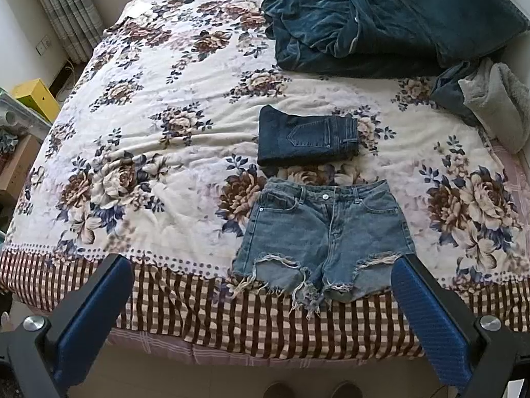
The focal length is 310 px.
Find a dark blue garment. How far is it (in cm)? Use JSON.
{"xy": [288, 138], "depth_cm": 89.9}
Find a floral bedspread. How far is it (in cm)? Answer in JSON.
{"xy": [145, 170], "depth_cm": 90.6}
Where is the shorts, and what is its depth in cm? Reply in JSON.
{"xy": [313, 244], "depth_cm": 72.9}
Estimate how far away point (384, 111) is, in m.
0.957
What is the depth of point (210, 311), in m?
0.654
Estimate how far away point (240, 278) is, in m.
0.697
